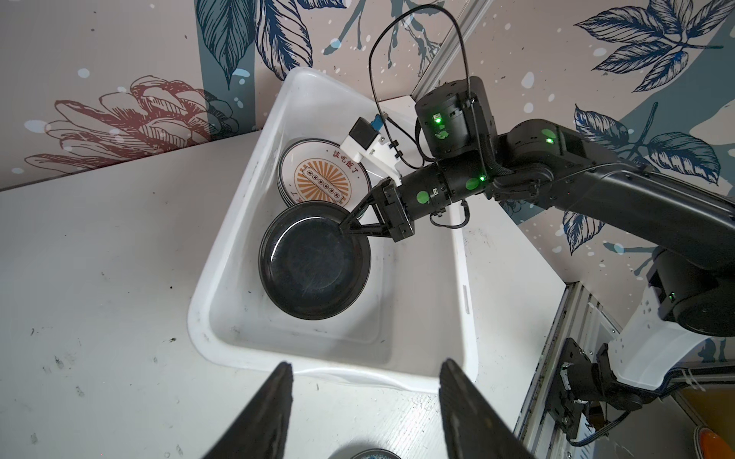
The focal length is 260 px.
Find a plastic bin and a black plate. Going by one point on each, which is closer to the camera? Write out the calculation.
Plastic bin: pixel (407, 326), depth ≈ 42.5 cm
Black plate: pixel (315, 262), depth ≈ 36.4 cm
Compare the depths: 36.4 < 42.5
Closer: black plate
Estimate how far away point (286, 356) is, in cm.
23.2
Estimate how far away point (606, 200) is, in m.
0.251
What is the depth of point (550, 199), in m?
0.264
